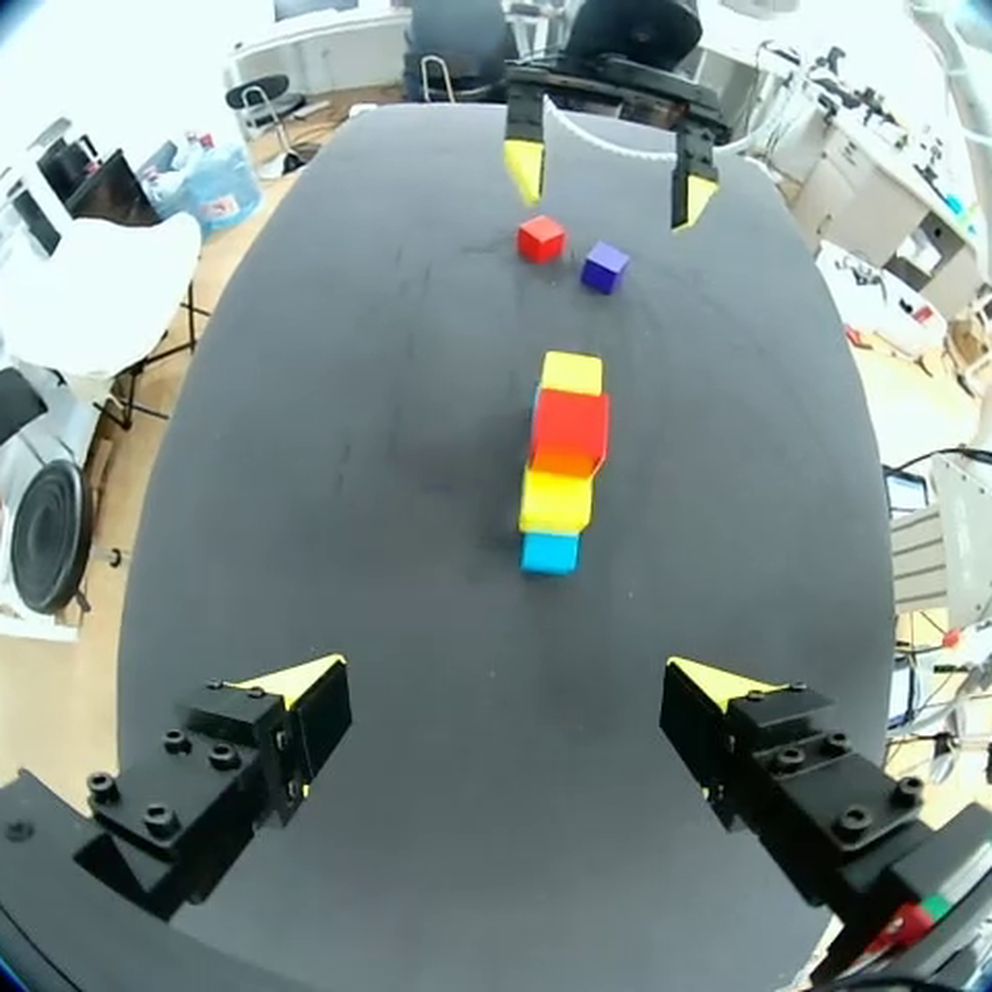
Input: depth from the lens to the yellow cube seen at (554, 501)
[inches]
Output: around 8.0 inches
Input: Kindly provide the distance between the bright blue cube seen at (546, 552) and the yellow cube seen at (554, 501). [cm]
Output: around 5.9 centimetres
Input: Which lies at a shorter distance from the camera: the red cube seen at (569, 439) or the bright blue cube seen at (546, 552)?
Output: the red cube
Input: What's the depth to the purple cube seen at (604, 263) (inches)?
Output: around 12.8 inches
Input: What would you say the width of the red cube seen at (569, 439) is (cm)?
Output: around 3.3 centimetres
